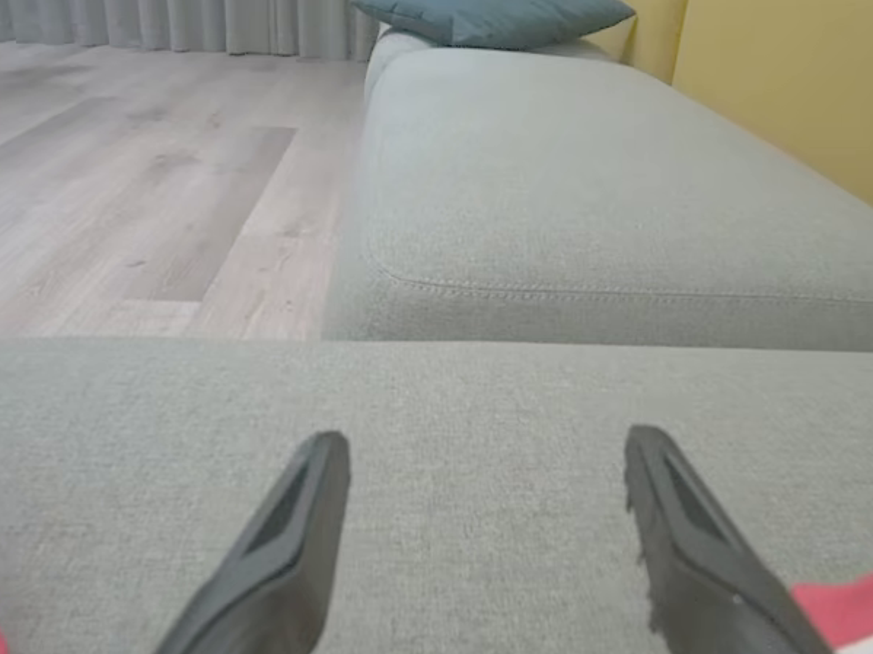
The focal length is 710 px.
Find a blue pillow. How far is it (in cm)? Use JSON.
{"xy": [499, 6], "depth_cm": 146.9}
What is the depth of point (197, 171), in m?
1.752
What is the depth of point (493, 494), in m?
0.260
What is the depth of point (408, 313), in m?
0.527
